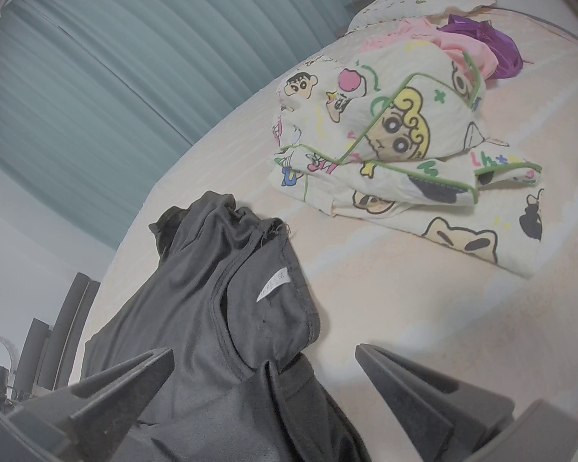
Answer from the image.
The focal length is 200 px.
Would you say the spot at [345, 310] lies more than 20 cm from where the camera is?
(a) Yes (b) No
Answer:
(b) No
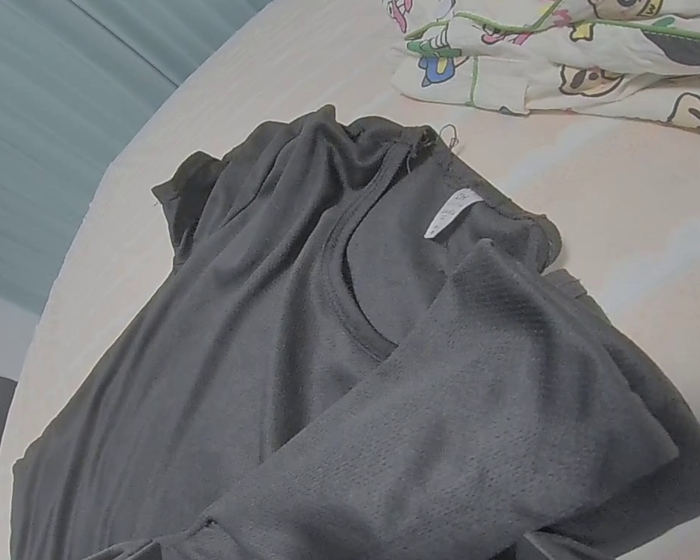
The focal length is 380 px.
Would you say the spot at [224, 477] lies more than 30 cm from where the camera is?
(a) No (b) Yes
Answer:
(a) No
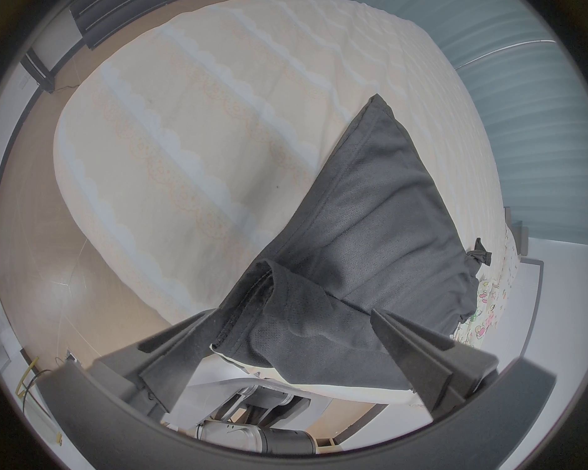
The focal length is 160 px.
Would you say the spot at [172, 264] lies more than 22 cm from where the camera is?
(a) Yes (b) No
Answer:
(b) No
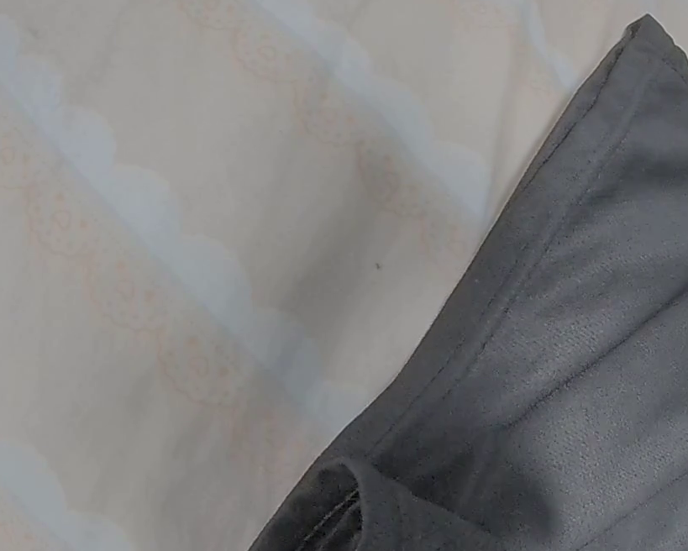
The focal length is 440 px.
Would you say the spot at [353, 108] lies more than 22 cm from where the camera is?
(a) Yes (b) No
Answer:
(b) No
